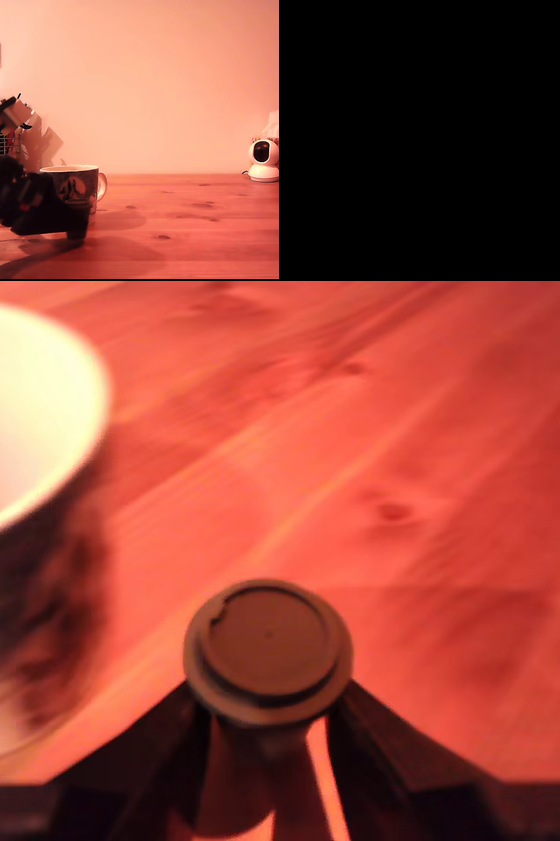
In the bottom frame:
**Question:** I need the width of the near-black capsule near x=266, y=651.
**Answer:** About 3.3 cm

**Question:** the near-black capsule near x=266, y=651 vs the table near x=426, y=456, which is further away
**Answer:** The table

